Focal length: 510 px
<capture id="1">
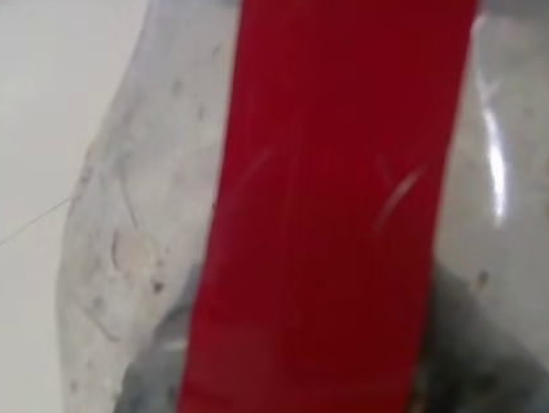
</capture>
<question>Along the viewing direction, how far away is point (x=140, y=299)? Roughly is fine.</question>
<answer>approx. 200 millimetres</answer>
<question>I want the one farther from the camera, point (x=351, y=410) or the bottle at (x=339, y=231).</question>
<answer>the bottle at (x=339, y=231)</answer>
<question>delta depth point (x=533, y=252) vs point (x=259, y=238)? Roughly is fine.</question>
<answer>approx. 25 millimetres</answer>
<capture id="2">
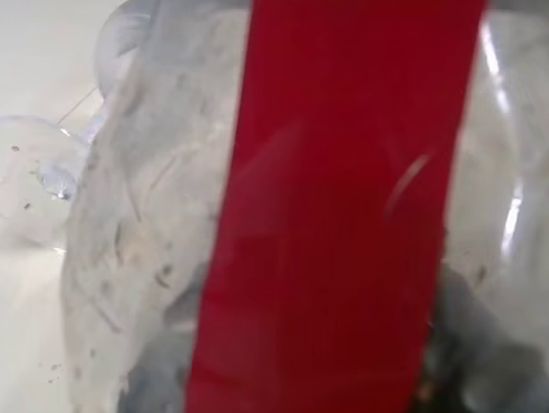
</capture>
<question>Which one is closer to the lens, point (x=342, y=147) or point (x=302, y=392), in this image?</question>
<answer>point (x=302, y=392)</answer>
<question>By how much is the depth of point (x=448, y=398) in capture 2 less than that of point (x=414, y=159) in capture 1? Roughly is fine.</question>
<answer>44 millimetres</answer>
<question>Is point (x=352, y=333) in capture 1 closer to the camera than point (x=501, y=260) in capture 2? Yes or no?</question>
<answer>yes</answer>
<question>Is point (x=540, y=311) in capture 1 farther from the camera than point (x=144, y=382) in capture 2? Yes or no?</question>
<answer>yes</answer>
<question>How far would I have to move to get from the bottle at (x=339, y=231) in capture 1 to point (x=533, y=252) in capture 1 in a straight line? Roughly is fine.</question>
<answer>approx. 57 millimetres</answer>
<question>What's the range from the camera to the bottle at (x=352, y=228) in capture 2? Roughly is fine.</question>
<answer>approx. 112 millimetres</answer>
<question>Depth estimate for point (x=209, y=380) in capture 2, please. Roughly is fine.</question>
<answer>approx. 89 millimetres</answer>
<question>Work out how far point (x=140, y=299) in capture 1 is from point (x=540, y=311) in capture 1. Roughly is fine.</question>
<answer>approx. 141 millimetres</answer>
